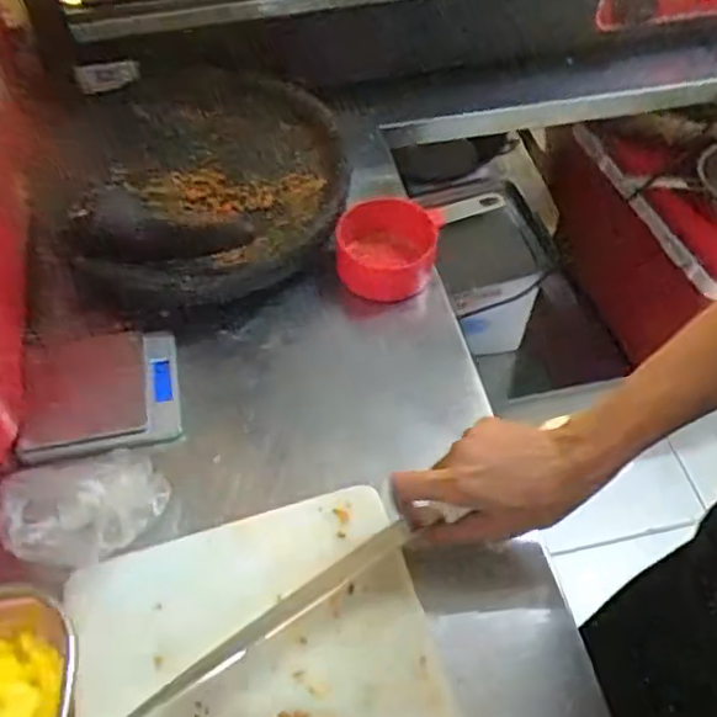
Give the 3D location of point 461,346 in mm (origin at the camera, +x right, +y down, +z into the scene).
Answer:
(92, -10, 653)

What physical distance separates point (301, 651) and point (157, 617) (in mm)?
104

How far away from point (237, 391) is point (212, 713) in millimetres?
256

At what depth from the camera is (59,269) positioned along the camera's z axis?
2.099 ft

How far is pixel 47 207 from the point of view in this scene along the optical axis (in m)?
0.607

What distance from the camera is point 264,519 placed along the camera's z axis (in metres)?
0.541

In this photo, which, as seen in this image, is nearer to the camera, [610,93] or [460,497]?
[460,497]

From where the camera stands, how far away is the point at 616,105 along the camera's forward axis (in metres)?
0.873

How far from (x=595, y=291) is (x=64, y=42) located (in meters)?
1.125

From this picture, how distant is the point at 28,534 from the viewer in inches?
20.39

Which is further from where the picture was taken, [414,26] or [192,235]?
[414,26]

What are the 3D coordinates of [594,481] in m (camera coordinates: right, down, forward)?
(0.148, 0.077, 0.459)

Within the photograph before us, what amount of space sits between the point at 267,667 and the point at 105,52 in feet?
1.997

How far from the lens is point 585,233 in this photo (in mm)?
1442

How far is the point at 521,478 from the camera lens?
46.0 cm

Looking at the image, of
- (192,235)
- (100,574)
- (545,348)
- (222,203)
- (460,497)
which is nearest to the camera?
(460,497)

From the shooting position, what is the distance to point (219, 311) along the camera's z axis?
64.7cm

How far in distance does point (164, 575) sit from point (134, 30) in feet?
1.760

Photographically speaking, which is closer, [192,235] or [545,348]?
[192,235]

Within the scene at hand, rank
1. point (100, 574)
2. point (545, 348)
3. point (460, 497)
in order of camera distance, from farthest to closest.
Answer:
1. point (545, 348)
2. point (100, 574)
3. point (460, 497)

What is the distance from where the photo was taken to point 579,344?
154.2cm

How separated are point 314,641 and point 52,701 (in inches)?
6.31

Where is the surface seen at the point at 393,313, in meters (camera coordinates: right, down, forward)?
(0.032, -0.041, 0.666)
